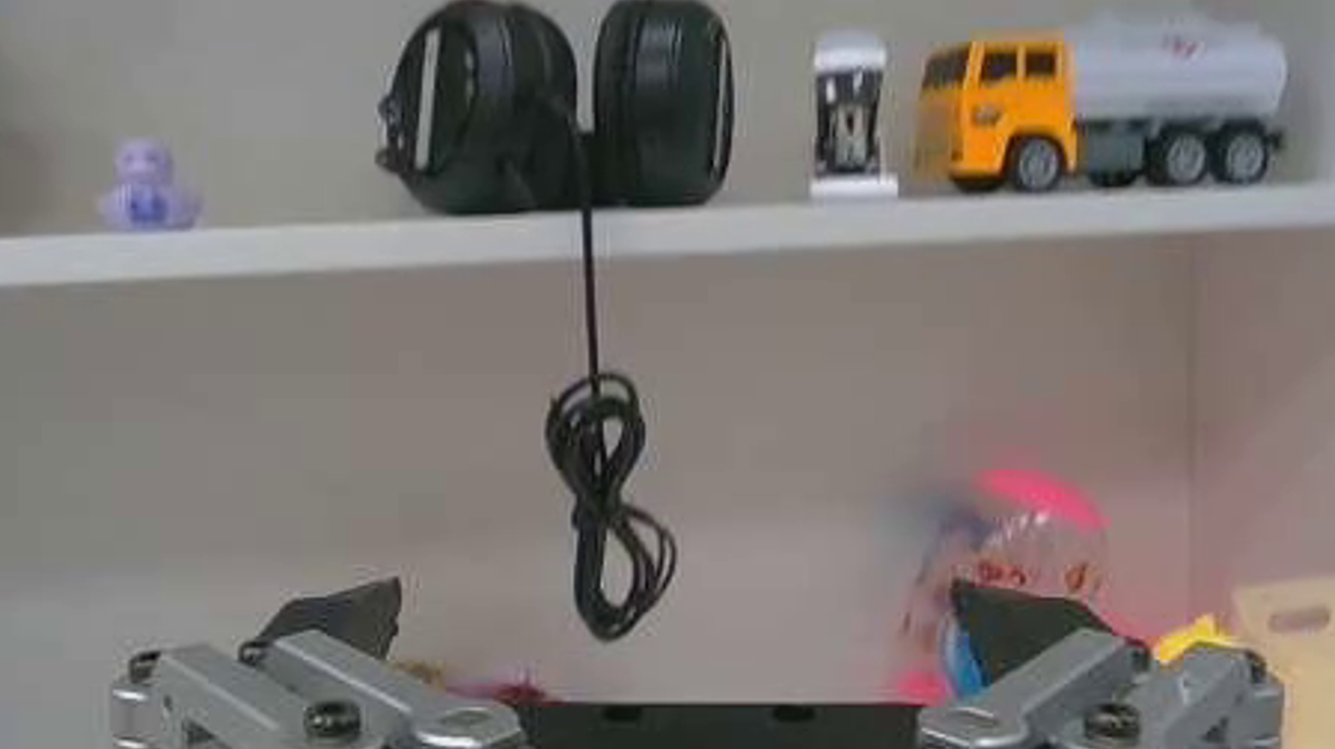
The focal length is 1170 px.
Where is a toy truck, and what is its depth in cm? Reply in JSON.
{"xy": [1116, 102], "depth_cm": 62.9}
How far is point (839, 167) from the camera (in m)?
0.575
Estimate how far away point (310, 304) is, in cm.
69.2
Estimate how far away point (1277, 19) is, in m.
0.700
